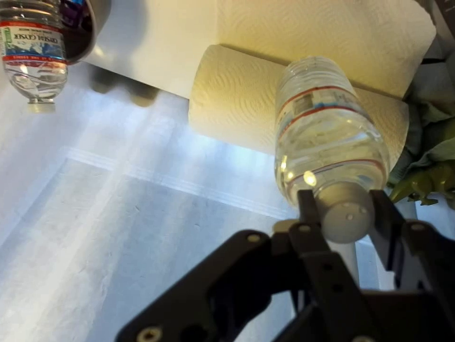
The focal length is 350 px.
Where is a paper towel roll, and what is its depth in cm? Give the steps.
Location: (373, 34)
Edge pixels: (234, 49), (427, 49)
Size in pixels = 427 - 234 = 193 px
Real size ~ 25.8 cm
Depth = focal length * real size / size in pixels = 350 * 25.8 / 193 = 46.8 cm
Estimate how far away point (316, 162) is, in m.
0.18
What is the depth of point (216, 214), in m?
0.49
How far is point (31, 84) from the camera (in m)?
0.41
